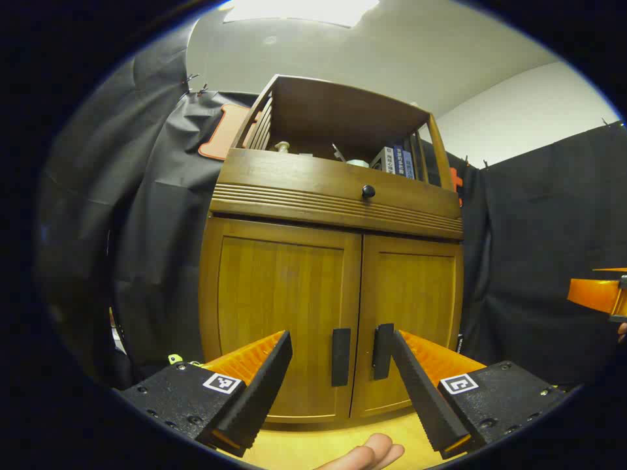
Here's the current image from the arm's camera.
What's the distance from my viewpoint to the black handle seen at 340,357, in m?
It's roughly 0.278 m from the lens.
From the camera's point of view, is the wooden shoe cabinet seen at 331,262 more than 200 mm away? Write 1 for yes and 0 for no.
1
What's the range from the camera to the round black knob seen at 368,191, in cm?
Somewhere near 34.9 cm.
